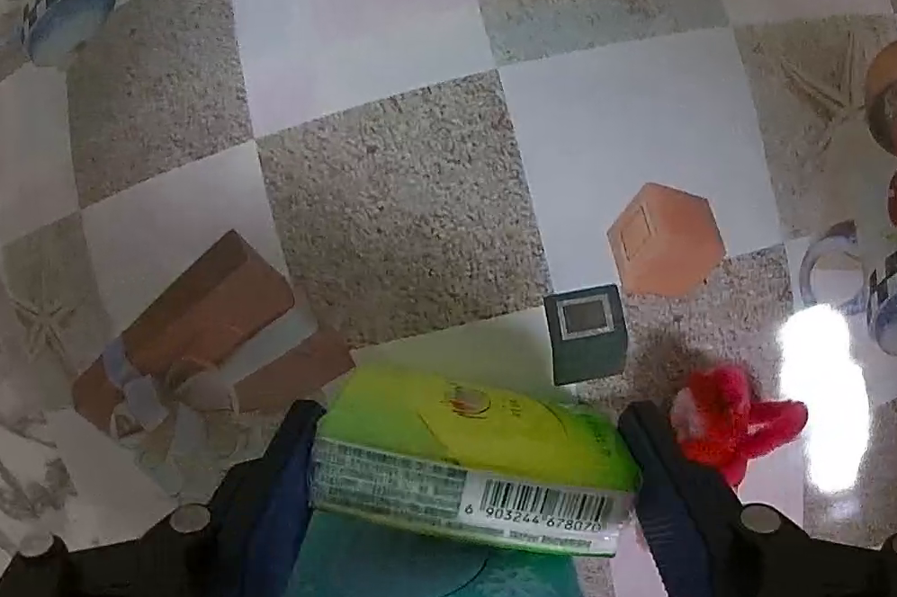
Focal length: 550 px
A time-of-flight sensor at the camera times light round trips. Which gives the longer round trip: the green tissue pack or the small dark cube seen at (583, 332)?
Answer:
the small dark cube
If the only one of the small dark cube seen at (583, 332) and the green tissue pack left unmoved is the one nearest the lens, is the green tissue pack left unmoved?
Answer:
yes
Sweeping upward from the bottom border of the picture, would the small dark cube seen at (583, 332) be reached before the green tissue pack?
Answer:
no
